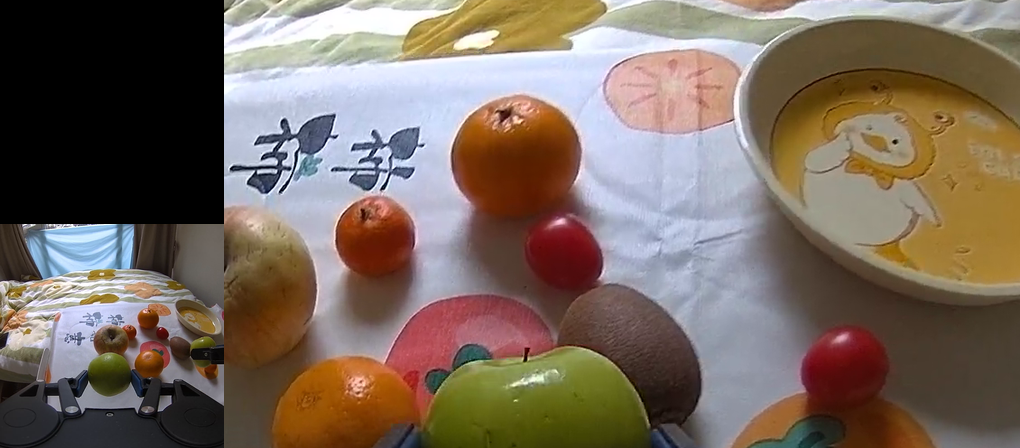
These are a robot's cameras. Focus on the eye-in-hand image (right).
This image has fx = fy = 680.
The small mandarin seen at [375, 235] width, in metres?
That'd be about 0.039 m.
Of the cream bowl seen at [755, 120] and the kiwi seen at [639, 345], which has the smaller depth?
It looks like the kiwi is nearer.
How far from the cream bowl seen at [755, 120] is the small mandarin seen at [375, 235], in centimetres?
roughly 18.8 cm
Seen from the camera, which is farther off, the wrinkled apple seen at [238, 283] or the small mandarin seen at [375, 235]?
The farther one is the small mandarin.
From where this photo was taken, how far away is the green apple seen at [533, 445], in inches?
The depth is 4.8 in.
